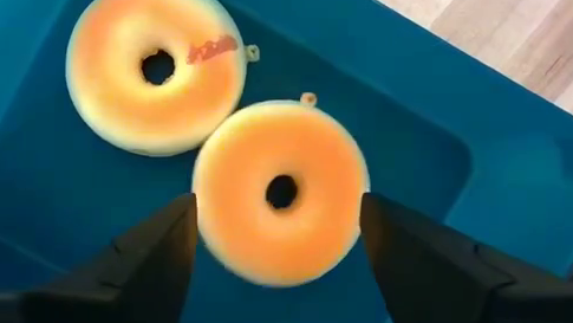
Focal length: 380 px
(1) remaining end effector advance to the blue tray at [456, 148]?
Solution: 0.095 m
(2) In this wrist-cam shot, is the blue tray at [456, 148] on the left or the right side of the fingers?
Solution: Right
